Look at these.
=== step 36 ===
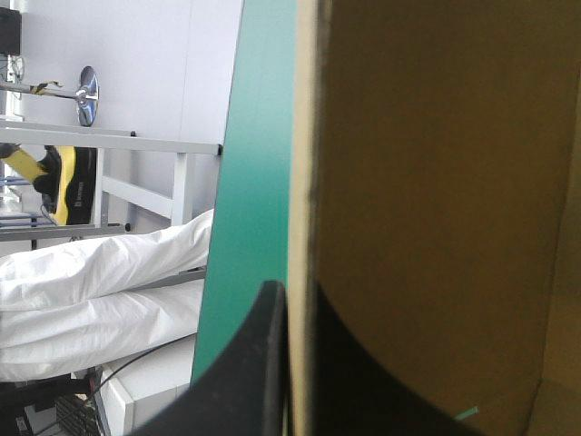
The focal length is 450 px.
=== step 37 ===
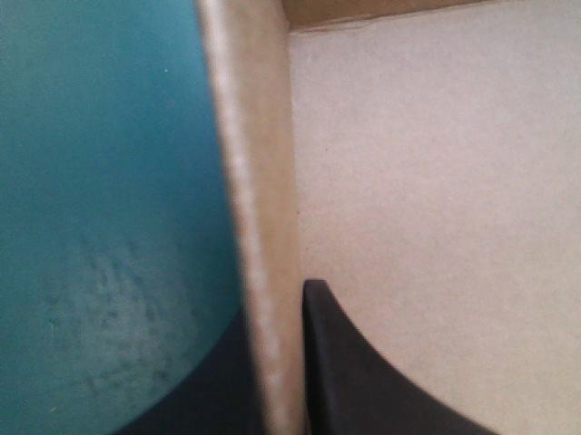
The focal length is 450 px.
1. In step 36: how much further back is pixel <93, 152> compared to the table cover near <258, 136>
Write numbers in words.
Two hundred sixty-four centimetres
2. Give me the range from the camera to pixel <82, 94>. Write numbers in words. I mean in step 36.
Three hundred twenty-seven centimetres
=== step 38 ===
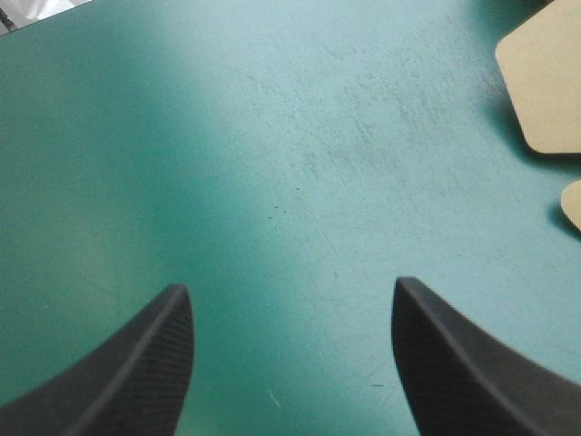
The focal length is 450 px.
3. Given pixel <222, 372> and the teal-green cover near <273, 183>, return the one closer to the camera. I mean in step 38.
Pixel <222, 372>
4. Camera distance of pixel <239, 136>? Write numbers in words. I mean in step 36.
Fifty centimetres
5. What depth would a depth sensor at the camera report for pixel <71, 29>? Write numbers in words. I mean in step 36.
Three hundred fifty-two centimetres
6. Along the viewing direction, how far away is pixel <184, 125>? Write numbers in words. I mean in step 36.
Two hundred fourteen centimetres
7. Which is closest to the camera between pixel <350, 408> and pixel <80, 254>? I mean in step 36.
Pixel <350, 408>
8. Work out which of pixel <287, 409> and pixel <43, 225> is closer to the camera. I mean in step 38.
Pixel <287, 409>
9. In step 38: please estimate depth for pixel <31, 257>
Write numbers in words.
Forty-eight centimetres
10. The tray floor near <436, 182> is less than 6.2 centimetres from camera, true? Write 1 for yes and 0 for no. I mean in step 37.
0
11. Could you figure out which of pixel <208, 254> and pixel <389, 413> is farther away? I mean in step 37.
Pixel <208, 254>
